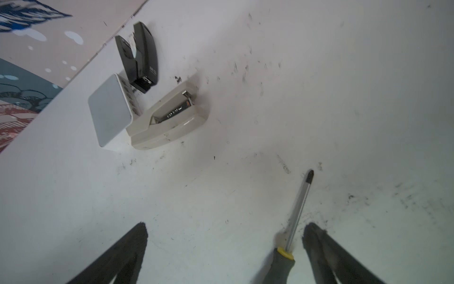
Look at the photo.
**Is the thin shaft at (308, 179) located on the left relative to the gripper in this image?**
no

**Report the horizontal and vertical correction that brings the gripper in line with the screwdriver at (282, 263).**
right 50 millimetres and down 65 millimetres

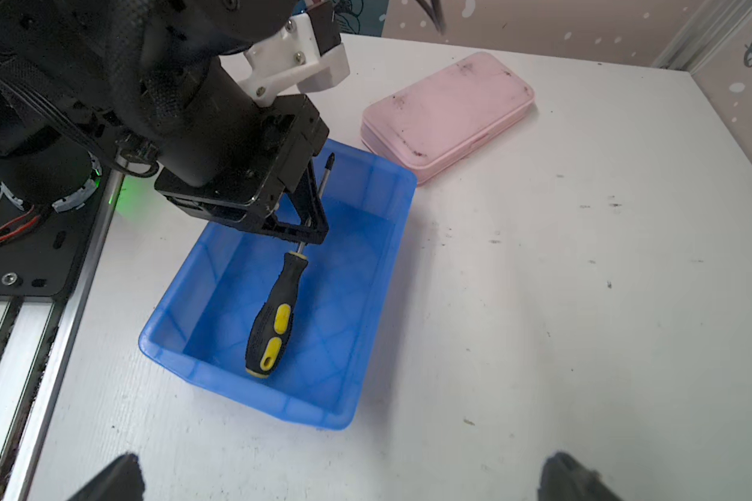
**Is the screwdriver at (272, 327) located on the left relative to the gripper in this image?**
yes

**Report the horizontal and vertical correction that brings the gripper in line with the pink container at (428, 124).**
right 82 millimetres and up 8 millimetres

